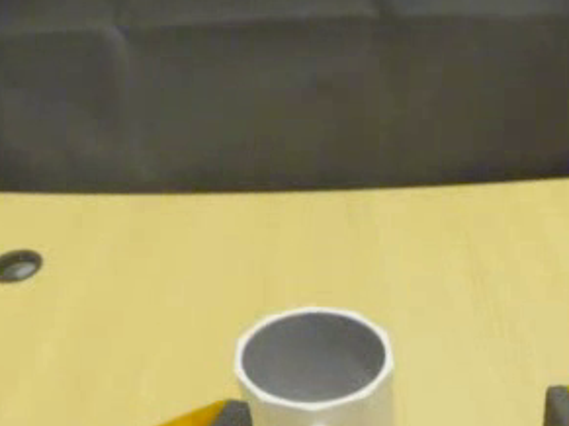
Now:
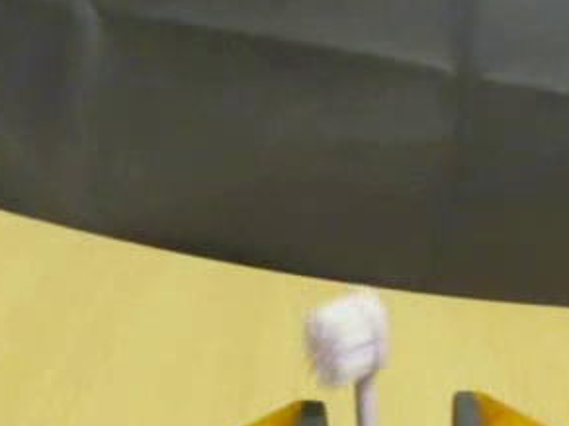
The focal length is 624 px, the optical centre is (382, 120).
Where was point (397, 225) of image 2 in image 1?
[372, 136]
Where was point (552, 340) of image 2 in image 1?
[500, 205]
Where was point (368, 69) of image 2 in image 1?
[318, 29]
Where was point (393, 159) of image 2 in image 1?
[355, 89]
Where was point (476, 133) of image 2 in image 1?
[410, 59]
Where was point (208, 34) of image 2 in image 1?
[200, 28]
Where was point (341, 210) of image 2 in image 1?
[328, 132]
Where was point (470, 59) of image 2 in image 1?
[390, 6]
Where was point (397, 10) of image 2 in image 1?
out of view
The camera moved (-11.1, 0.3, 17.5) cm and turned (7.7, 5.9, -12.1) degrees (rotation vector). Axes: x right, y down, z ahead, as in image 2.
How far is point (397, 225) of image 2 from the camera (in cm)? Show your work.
Same point in image 1: (372, 136)
Lens distortion: too large to triangulate
Depth ≈ 52.5 cm
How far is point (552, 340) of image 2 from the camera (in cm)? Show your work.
Same point in image 1: (500, 205)
Lens distortion: too large to triangulate
Depth ≈ 46.3 cm
